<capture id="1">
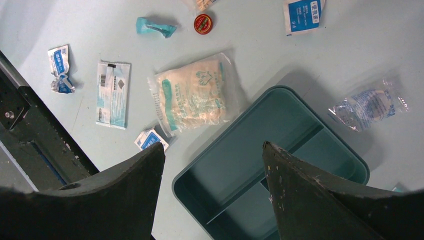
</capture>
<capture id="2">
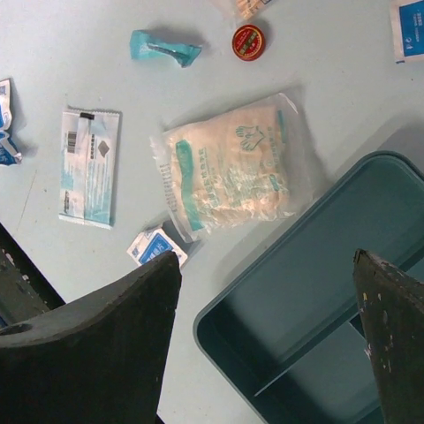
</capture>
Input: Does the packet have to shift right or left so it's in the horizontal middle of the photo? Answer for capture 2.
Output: Right.
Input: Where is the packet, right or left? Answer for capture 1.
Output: Left.
